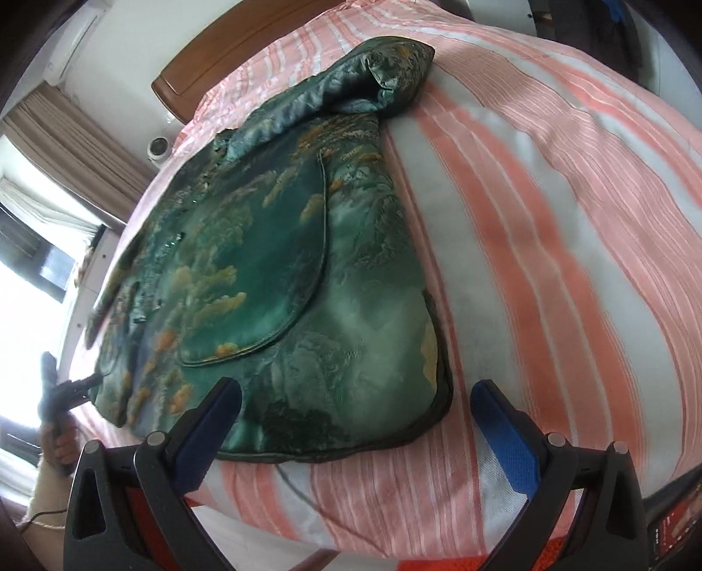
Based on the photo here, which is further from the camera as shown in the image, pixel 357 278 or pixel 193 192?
pixel 193 192

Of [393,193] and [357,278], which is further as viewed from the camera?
[393,193]

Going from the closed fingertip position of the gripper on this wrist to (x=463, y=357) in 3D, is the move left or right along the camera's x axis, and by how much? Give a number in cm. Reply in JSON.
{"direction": "right", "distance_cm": 5.1}

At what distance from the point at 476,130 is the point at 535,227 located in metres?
0.118

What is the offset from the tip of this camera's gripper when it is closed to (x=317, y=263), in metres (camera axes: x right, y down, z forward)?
(-0.018, -0.056, 0.003)

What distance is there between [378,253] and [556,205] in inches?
4.80

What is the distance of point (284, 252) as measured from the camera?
0.153m

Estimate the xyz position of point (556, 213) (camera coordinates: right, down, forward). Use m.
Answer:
(0.125, -0.054, 0.124)

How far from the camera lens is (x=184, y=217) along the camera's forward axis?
0.349m

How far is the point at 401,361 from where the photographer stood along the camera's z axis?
9.0cm

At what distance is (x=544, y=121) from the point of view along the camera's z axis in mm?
155

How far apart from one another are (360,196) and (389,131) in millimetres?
132

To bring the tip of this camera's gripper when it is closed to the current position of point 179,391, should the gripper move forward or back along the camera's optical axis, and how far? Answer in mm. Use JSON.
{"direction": "forward", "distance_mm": 27}

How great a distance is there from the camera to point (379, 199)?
140 millimetres

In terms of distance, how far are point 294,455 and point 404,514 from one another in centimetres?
6.5

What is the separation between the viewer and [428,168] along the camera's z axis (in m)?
0.181

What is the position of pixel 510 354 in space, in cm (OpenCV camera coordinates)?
(7.2, 2.3, 10.8)

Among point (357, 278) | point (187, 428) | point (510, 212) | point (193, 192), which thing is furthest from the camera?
point (193, 192)

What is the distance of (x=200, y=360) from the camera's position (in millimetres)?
155

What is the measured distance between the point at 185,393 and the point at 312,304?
0.116 m

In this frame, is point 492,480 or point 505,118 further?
point 505,118

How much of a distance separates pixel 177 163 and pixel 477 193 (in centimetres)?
110.1

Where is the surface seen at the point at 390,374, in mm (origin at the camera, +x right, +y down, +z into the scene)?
(13, 24, 89)

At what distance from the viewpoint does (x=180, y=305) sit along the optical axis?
0.674 feet

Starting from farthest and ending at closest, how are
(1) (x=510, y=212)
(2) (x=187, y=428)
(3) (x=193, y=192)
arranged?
(3) (x=193, y=192)
(1) (x=510, y=212)
(2) (x=187, y=428)

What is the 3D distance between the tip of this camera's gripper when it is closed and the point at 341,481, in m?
0.057

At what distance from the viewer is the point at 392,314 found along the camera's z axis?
10.1 centimetres
